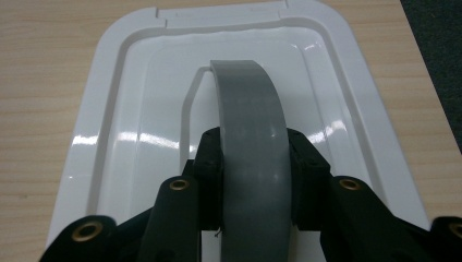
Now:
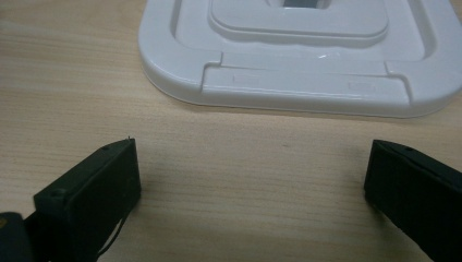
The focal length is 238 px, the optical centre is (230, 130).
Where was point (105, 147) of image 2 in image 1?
on the gripper
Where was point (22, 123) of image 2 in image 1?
out of view
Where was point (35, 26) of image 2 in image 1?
out of view
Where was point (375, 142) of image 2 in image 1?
on the gripper
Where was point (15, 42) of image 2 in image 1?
out of view
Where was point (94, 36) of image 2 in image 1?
out of view
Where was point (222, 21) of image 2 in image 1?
out of view
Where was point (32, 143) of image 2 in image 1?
out of view
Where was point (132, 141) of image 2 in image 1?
on the gripper
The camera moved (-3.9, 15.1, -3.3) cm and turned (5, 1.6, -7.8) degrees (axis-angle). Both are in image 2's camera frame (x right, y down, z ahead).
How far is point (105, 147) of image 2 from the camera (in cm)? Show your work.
Same point in image 1: it moves with the camera, so can't triangulate
Depth by eye ≈ 7.2 cm
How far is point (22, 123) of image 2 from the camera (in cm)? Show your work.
Same point in image 1: out of view, so can't triangulate
Depth by eye ≈ 11.0 cm
